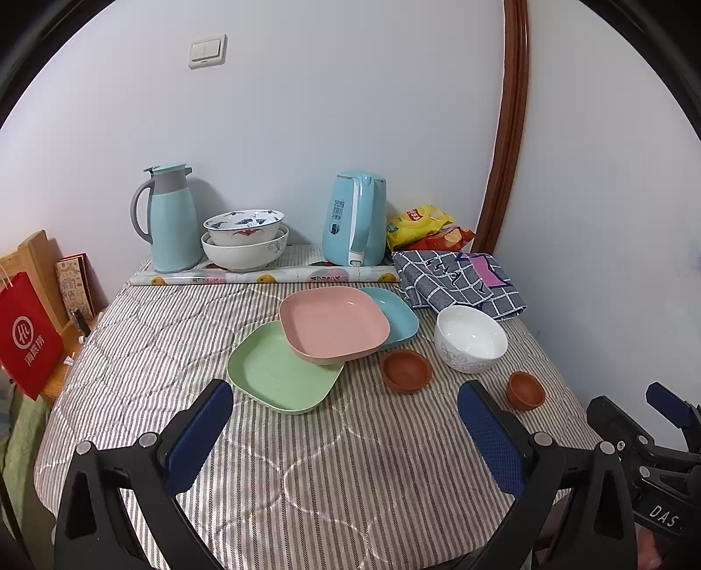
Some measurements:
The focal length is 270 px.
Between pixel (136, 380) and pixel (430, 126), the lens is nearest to pixel (136, 380).
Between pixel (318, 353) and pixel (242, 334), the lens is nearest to pixel (318, 353).
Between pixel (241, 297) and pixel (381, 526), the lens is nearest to pixel (381, 526).
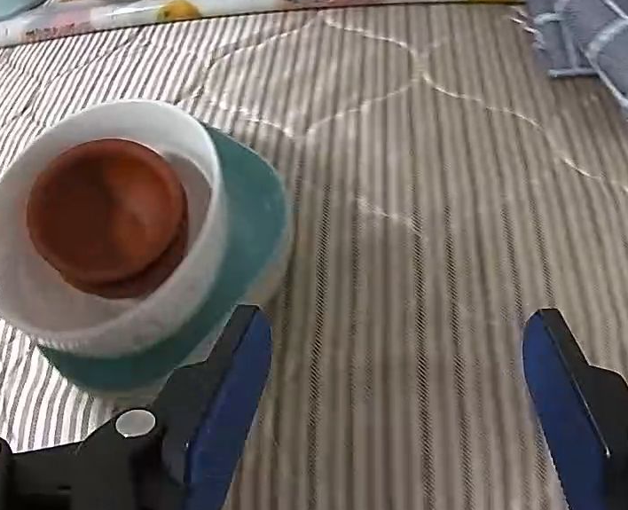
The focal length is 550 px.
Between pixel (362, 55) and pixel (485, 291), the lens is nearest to pixel (485, 291).
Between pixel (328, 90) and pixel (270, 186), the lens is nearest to pixel (270, 186).
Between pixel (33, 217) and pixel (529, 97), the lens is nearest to pixel (33, 217).
